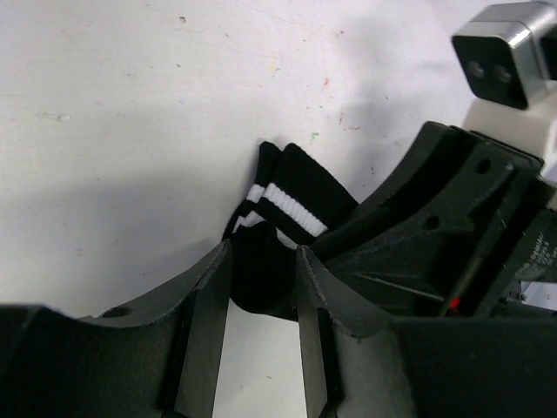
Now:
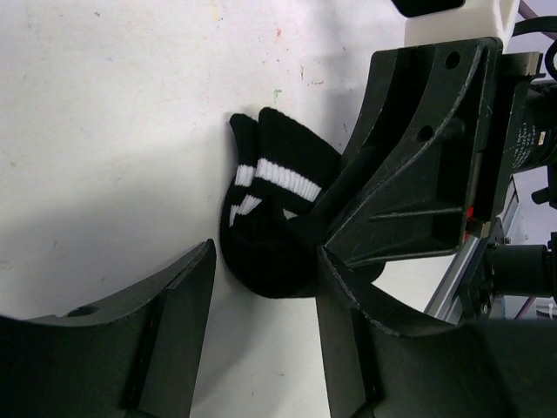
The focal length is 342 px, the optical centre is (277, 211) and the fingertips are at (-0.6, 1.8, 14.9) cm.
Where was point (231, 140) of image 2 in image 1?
[255, 161]
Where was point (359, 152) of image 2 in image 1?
[374, 210]
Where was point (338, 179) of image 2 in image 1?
[344, 227]
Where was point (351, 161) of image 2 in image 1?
[363, 215]
